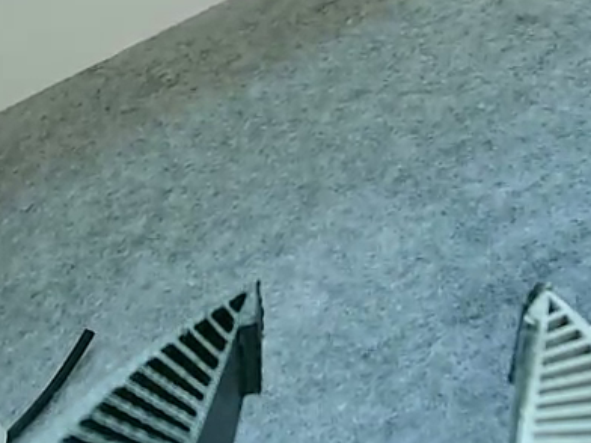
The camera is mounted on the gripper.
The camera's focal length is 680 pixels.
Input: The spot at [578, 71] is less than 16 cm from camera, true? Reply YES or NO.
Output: NO
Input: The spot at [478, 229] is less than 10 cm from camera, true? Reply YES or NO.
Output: NO
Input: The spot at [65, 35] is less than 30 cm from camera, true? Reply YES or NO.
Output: NO
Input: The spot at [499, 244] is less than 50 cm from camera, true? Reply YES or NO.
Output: YES
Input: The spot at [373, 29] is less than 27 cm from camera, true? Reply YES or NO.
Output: NO
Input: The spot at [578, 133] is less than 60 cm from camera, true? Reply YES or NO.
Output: YES
